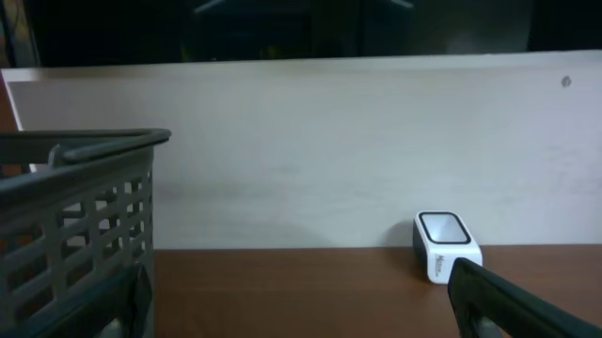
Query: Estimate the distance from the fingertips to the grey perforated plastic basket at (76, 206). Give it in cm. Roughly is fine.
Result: 22 cm.
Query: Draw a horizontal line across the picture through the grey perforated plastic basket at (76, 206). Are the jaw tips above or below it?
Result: Below.
